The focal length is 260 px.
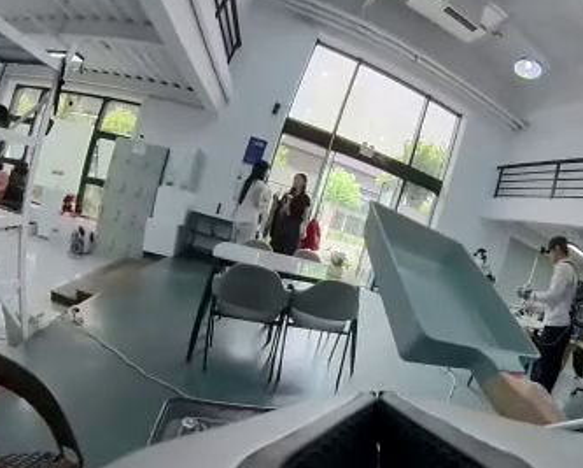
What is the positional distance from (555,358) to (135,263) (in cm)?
503.0

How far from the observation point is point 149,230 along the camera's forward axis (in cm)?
410.8

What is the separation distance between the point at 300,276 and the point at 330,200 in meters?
3.384

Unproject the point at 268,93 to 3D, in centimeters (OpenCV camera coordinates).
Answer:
(-48.5, -243.0, 453.2)

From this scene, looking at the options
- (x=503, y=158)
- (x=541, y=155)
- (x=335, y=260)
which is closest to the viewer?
(x=335, y=260)

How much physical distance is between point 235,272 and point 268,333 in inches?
41.19

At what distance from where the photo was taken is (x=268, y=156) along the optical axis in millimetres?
4566

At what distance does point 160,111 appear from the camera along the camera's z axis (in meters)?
4.440

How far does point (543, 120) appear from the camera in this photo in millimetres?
3627

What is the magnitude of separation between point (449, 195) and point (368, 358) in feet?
13.097

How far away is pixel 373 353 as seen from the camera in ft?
7.701

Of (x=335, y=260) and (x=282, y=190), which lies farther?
(x=282, y=190)

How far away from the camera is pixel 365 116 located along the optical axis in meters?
4.825

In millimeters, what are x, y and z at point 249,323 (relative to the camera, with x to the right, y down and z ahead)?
(-422, 834, 2499)

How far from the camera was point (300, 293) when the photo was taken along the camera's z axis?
1.631 meters

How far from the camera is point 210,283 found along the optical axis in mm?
1694

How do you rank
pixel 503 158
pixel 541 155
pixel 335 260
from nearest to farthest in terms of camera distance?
pixel 335 260 → pixel 541 155 → pixel 503 158

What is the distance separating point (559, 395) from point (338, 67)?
6326 mm

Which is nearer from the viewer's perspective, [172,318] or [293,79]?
[172,318]

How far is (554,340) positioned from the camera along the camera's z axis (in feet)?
4.750

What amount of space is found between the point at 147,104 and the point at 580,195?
7.499 meters

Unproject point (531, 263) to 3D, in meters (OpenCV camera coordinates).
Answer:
(5.612, 0.618, 4.564)

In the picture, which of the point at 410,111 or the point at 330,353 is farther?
the point at 410,111
